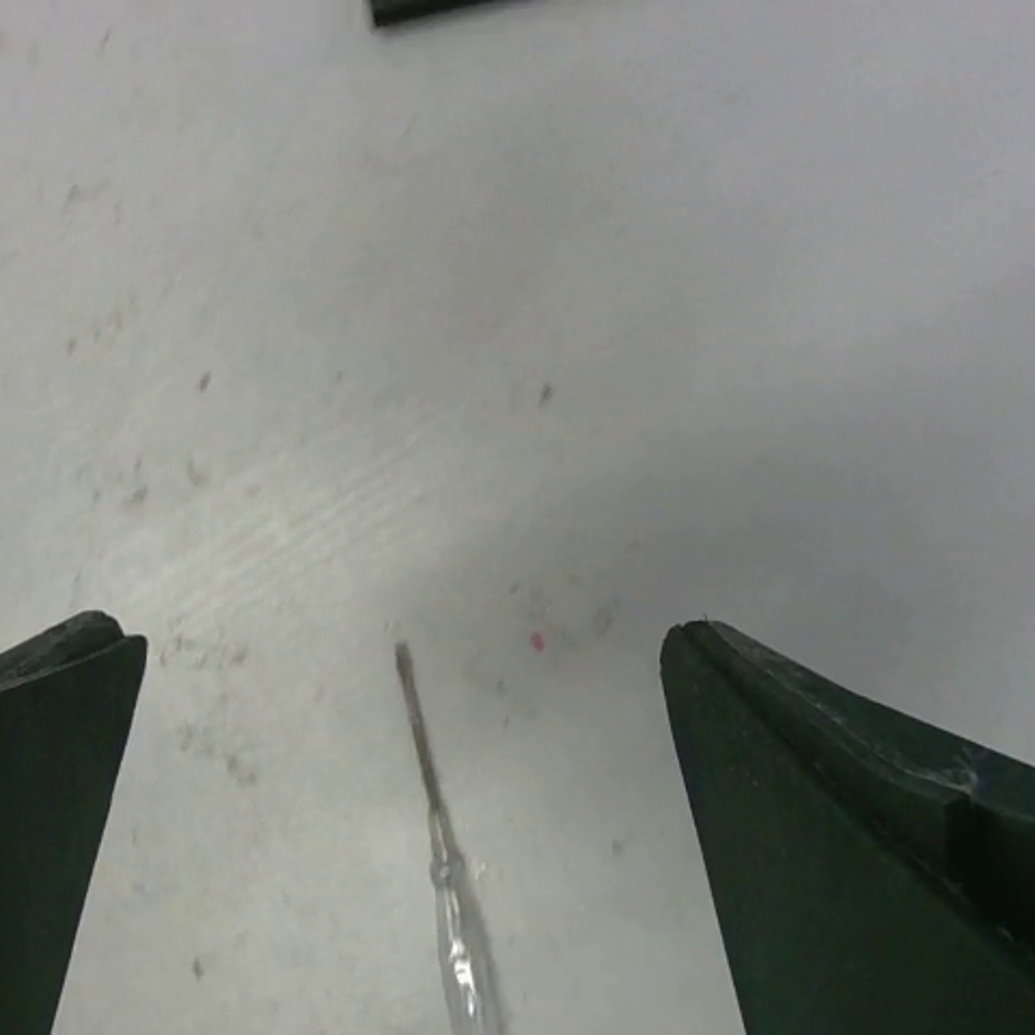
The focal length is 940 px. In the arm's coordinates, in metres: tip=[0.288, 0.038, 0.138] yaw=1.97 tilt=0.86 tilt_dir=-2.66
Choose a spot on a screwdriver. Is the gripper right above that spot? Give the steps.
Screwdriver: at (464, 949)
Going straight down, the gripper lands at: (448, 568)
Offset right in the picture ≈ 0.005 m
Offset up in the picture ≈ -0.118 m
Picture right, in the arm's axes = (cos(yaw), sin(yaw)) = (cos(1.97), sin(1.97)) = (-0.389, 0.921)
Picture up, in the arm's axes = (-sin(yaw), cos(yaw)) = (-0.921, -0.389)
Move = offset right × picture right + offset up × picture up = 0.005 × (-0.389, 0.921) + (-0.118) × (-0.921, -0.389) = (0.107, 0.051) m
Goal = tip + move = (0.288, 0.038) + (0.107, 0.051) = (0.395, 0.089) m
Length of the move = √(0.107² + 0.051²) = 0.119 m
Lined up (within 0.02 m)? 0.119 ≥ 0.02, so no
